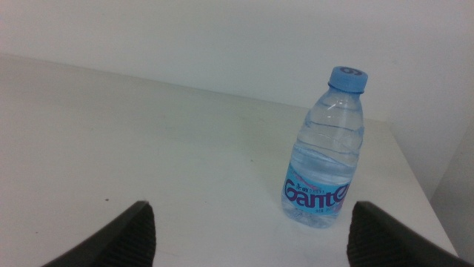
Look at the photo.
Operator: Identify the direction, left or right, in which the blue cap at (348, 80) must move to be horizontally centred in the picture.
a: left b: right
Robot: a
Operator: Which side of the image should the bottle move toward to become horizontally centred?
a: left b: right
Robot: a
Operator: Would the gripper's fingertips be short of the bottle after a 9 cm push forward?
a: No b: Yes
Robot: b
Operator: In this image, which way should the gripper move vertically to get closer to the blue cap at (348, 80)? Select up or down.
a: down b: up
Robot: b
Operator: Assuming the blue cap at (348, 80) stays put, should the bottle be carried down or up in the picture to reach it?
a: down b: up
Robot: b
